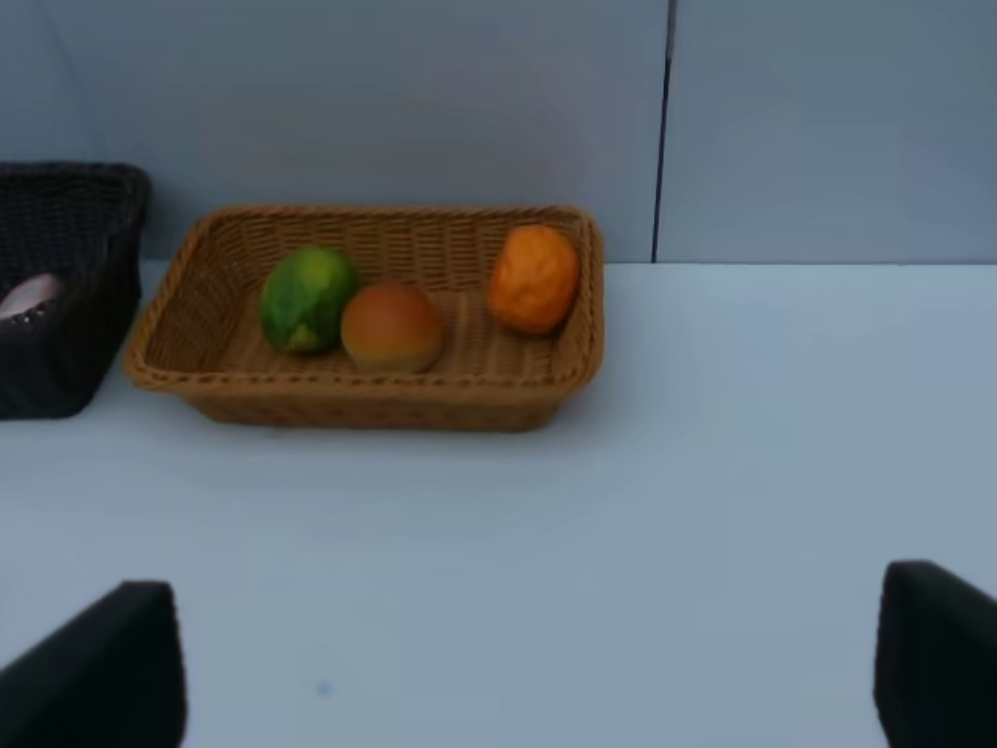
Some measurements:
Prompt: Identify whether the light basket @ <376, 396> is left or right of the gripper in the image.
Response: left

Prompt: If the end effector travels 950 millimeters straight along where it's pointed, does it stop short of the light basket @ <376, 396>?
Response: No

